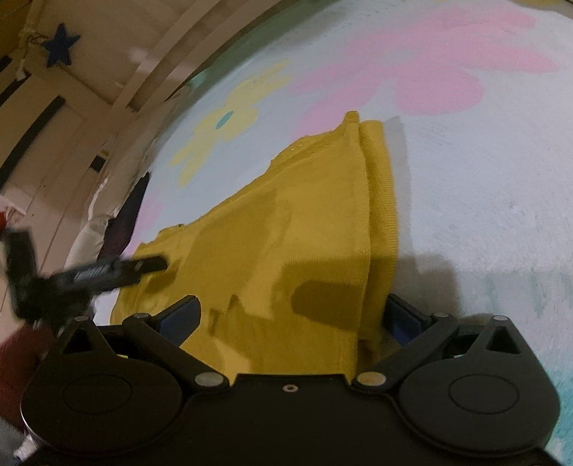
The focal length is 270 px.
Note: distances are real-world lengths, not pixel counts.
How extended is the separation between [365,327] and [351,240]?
0.04 meters

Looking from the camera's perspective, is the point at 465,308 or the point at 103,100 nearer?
the point at 465,308

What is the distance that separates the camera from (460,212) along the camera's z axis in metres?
0.13

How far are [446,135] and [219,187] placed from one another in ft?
0.89

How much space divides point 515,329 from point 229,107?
1.811 ft

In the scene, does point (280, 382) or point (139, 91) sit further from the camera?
point (139, 91)

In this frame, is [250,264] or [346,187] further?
[250,264]

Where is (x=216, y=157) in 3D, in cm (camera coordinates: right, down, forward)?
(-10.8, -11.6, 40.5)

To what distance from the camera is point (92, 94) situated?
39.16 inches

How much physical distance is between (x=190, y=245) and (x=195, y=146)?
0.30 meters

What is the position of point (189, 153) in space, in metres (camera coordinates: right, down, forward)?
(-0.197, -0.162, 0.520)

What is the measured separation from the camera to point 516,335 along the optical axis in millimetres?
61

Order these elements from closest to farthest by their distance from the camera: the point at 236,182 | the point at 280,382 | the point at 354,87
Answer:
1. the point at 280,382
2. the point at 354,87
3. the point at 236,182

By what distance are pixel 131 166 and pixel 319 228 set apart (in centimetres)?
89.6

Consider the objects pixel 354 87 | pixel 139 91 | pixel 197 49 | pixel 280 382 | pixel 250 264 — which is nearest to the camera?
pixel 280 382

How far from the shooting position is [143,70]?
35.54 inches

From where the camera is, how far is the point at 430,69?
0.19m

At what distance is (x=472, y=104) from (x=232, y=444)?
218 millimetres

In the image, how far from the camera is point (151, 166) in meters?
0.73

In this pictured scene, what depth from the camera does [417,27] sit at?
0.23 m

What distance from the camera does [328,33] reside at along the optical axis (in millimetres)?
382

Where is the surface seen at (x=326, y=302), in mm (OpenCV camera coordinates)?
(20, 34, 131)

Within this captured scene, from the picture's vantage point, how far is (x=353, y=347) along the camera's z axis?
113mm
